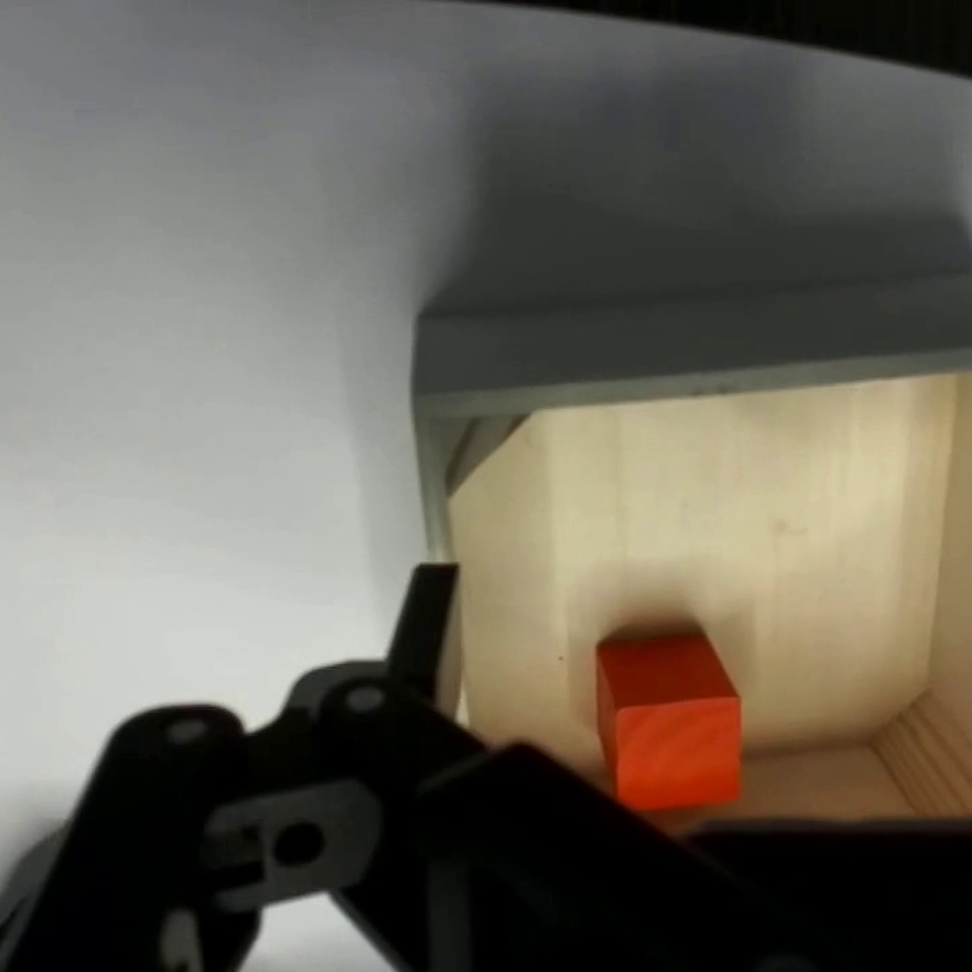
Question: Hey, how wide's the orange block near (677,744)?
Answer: Approx. 3.4 centimeters

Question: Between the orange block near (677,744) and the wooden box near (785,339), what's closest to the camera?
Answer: The wooden box

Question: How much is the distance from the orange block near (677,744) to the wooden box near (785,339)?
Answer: Approx. 10.3 centimeters

